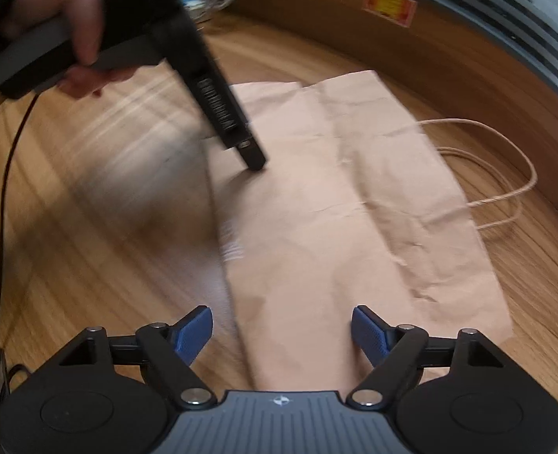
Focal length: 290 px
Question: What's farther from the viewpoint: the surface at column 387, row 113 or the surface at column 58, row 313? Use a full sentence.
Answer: Between the surface at column 387, row 113 and the surface at column 58, row 313, the one lying at greater depth is the surface at column 387, row 113.

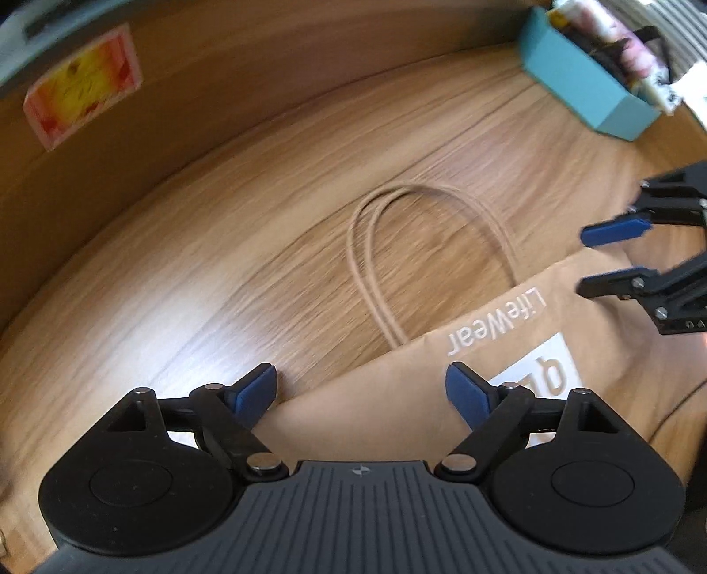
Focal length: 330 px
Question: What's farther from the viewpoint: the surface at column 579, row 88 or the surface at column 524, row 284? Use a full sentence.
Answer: Between the surface at column 579, row 88 and the surface at column 524, row 284, the one lying at greater depth is the surface at column 579, row 88.

